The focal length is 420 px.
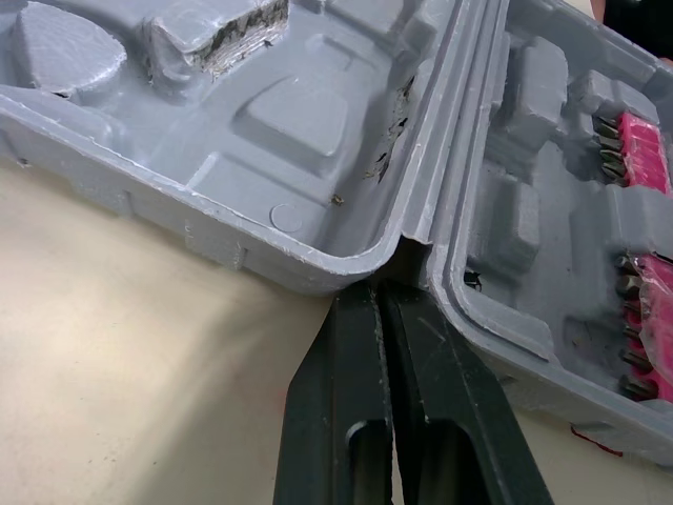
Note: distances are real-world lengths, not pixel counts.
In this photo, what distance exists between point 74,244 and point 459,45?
4.92 inches

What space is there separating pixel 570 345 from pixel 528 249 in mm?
27

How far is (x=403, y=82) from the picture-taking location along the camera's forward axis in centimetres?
13.3

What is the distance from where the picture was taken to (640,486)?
3.85 inches

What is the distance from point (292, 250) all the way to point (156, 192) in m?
0.027

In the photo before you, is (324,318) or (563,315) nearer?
(324,318)

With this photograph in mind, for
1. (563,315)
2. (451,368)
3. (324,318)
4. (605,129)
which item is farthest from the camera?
(605,129)

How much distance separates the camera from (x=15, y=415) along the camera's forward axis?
0.066m

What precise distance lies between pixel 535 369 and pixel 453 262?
27mm

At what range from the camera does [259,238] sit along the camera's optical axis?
0.251ft

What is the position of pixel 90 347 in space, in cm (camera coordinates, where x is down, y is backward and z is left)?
(1.7, -7.4, 4.6)

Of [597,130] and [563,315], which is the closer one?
[563,315]

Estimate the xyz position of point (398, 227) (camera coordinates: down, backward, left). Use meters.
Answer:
(-0.006, -0.084, -0.012)

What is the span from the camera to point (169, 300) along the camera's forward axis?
81 millimetres

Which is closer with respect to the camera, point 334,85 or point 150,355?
point 150,355

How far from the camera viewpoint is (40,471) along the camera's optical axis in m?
0.063

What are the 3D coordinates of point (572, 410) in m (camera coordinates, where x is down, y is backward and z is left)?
(0.034, -0.089, -0.050)

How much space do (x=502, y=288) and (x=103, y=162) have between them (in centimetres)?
9.6

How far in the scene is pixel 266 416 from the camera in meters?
0.078

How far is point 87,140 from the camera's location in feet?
0.239

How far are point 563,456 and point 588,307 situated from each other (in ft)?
0.133

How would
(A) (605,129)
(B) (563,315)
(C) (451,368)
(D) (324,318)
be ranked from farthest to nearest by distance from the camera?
(A) (605,129)
(B) (563,315)
(D) (324,318)
(C) (451,368)

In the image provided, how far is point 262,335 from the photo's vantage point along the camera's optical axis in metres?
0.084
